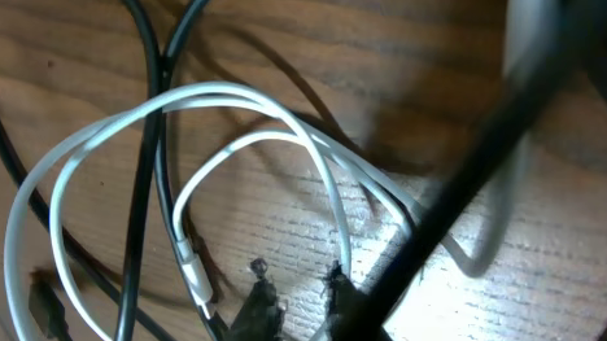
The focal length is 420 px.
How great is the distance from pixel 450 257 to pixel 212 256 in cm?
8.6

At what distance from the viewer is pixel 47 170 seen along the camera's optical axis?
18.1 cm

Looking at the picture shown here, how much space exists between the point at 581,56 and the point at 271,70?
81 millimetres

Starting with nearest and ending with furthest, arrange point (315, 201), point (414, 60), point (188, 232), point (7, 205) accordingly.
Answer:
point (414, 60) < point (315, 201) < point (188, 232) < point (7, 205)

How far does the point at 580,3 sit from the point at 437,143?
0.149 feet

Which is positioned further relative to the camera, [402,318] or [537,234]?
[402,318]

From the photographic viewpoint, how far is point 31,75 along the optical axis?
0.170m

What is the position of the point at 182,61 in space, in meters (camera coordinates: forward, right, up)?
(0.141, -0.041, 0.037)

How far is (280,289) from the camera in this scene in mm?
152

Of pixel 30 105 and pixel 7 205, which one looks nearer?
pixel 30 105

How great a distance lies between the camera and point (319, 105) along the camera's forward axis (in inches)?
4.99

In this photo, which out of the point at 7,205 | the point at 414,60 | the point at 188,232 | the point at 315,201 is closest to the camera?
the point at 414,60

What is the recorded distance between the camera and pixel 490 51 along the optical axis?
106 millimetres

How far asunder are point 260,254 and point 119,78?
83 mm

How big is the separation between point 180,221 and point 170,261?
2.3 centimetres

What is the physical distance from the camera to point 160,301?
179 millimetres

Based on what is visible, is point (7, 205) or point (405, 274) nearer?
point (405, 274)

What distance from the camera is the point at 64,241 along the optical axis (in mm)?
190

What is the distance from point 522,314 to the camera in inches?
4.78

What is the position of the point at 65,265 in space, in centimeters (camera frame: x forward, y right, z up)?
(16.5, -9.5, -3.8)

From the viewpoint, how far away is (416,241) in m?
0.127

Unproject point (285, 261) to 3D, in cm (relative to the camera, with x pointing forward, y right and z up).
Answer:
(14.8, -0.6, -3.2)

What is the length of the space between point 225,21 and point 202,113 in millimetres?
32
